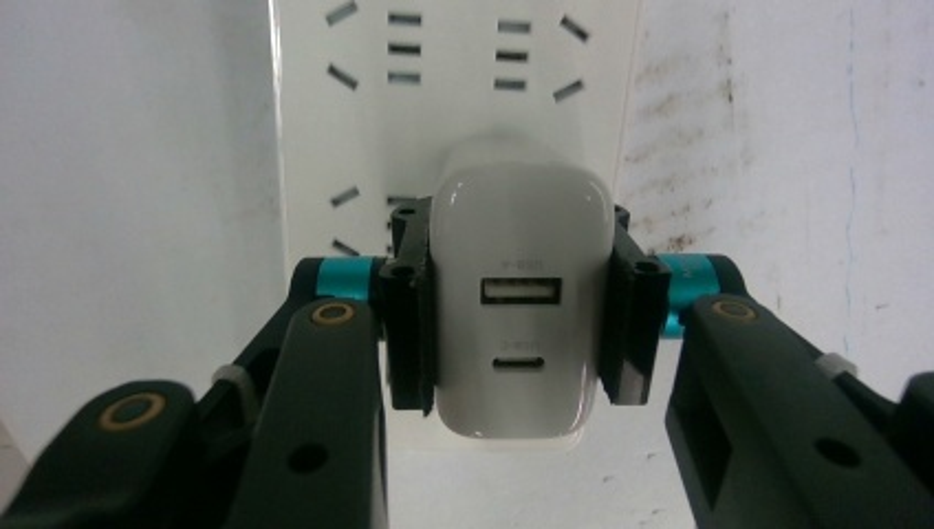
The camera is separated from the white charger by 7 cm.
